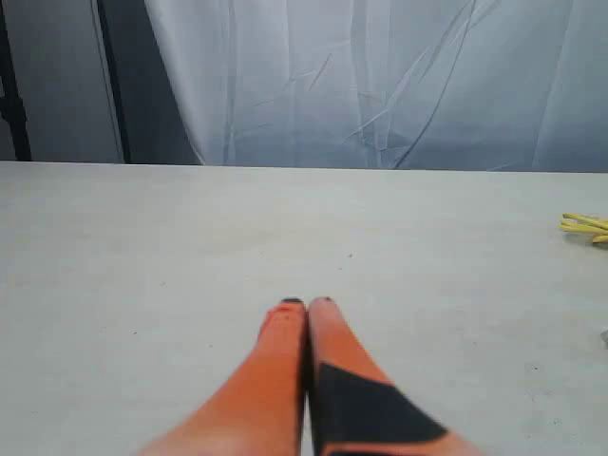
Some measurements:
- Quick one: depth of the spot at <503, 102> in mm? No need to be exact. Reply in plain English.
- Approximately 740 mm.
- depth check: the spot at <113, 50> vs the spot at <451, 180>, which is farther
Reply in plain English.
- The spot at <113, 50>, by depth.
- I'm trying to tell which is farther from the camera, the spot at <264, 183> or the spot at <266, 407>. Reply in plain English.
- My answer is the spot at <264, 183>.
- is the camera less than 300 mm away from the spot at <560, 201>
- No.
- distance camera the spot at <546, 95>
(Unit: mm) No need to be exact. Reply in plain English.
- The camera is 730 mm from the spot at <546, 95>.
